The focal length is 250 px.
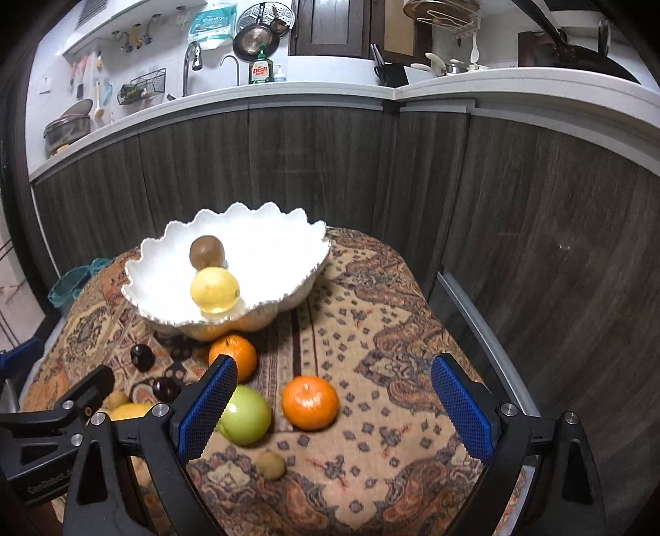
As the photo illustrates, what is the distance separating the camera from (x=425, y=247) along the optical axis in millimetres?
559

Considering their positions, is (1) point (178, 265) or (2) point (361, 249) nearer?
(1) point (178, 265)

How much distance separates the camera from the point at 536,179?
0.220 metres

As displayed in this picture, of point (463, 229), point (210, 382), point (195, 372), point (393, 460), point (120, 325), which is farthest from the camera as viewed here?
point (463, 229)

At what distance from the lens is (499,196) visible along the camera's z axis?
0.299 m

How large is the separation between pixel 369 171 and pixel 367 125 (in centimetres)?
15.0

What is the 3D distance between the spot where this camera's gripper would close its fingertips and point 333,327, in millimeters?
154

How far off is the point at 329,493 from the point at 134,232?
1031 millimetres

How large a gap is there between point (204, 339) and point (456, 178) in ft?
1.522

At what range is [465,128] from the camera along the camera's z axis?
1.110ft

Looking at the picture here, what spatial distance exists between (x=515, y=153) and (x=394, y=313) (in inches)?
11.01

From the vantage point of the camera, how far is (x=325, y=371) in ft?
0.766

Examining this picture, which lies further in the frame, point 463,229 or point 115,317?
point 463,229

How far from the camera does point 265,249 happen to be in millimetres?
394

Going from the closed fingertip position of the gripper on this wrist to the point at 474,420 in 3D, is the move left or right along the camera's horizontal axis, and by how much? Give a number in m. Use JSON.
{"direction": "right", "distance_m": 0.045}

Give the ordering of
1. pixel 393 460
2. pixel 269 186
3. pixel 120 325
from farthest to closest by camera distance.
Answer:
pixel 269 186 → pixel 120 325 → pixel 393 460

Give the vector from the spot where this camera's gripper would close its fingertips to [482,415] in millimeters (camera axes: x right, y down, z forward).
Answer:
(47, 6, -66)

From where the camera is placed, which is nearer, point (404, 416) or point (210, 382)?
point (210, 382)

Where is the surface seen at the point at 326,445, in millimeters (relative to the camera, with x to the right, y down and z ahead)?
(-6, 129, 174)

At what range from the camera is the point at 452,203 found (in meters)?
0.425

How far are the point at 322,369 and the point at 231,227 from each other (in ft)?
0.983

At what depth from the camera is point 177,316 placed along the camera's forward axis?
10.45 inches

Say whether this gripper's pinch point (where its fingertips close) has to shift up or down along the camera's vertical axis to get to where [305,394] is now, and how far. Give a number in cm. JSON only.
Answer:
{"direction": "down", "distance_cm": 4.8}

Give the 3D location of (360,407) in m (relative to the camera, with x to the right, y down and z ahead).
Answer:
(0.024, 0.108, 0.203)

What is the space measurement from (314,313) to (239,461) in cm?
18.8

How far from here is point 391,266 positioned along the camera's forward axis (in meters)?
0.392

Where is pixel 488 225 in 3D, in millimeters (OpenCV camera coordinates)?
(240, -90, 335)
